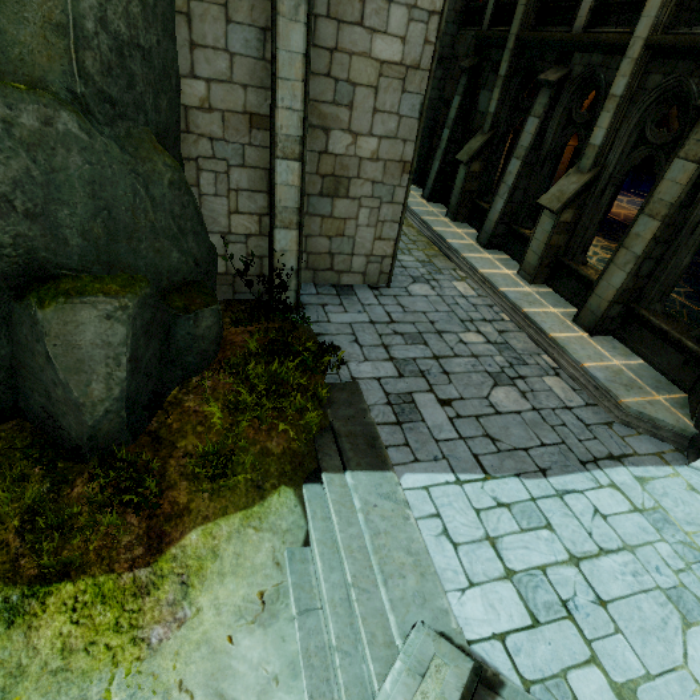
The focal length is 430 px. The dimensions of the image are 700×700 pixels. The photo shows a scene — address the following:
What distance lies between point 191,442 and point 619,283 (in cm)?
898

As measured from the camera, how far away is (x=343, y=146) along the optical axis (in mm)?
8924

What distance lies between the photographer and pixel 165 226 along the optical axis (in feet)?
19.7

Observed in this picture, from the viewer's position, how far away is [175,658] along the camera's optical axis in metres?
4.30

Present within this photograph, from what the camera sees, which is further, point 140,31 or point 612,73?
point 612,73

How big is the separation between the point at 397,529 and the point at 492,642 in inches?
59.8

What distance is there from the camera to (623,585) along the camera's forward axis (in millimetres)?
4826

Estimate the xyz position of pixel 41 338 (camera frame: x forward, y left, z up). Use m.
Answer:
(4.72, 3.27, 0.11)

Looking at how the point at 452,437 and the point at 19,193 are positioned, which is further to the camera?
the point at 452,437

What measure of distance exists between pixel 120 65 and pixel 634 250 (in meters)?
9.34

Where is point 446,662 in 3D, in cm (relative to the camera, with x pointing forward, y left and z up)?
(359, -87, -279)

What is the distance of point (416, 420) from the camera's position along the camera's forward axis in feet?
22.4

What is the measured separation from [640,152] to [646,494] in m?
7.55

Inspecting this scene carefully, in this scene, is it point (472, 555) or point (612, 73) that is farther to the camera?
point (612, 73)

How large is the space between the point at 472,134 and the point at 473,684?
16.4m

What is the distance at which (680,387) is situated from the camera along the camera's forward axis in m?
8.16

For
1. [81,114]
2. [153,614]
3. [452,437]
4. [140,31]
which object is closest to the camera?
[153,614]

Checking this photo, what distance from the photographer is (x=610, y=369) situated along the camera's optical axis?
8.42 m

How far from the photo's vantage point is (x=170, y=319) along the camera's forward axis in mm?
5944

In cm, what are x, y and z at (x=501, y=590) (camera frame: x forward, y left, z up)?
(460, -173, -274)

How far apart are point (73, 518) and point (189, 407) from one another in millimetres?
1878

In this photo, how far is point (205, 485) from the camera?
5337mm

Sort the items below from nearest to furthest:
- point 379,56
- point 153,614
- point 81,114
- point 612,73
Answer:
point 153,614
point 81,114
point 379,56
point 612,73
